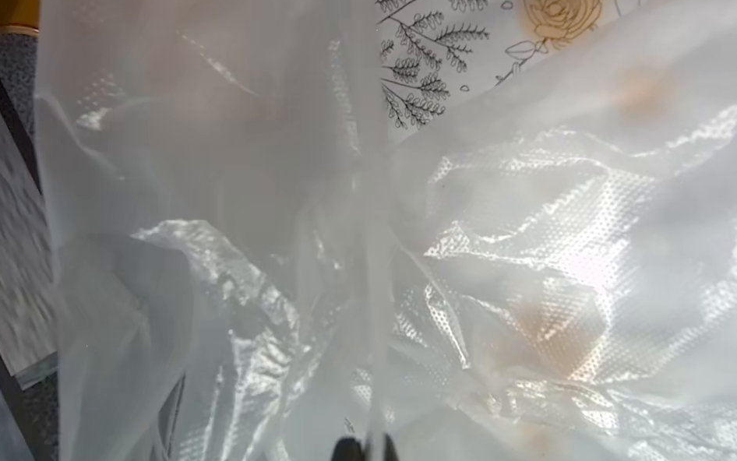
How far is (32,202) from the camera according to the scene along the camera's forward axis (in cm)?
49.0

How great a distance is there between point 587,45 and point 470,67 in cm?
4.8

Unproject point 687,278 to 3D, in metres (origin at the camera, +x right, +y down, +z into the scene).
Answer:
(0.106, 0.014, 0.179)

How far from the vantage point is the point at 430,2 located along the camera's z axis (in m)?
0.205

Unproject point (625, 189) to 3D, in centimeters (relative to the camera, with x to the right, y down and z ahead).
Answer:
(8.8, -1.4, 18.0)

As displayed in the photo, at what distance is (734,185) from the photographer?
0.159 m

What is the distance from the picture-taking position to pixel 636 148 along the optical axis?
17.3cm

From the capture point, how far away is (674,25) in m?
0.150

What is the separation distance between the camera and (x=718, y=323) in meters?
0.179

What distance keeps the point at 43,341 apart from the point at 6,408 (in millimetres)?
55

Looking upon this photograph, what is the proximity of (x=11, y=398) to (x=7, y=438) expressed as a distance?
0.030 m

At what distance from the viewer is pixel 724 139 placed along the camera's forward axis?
155mm

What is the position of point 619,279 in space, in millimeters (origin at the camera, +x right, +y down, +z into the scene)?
(89, 15, 191)

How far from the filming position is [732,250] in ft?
0.549

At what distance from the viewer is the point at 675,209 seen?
0.173 metres
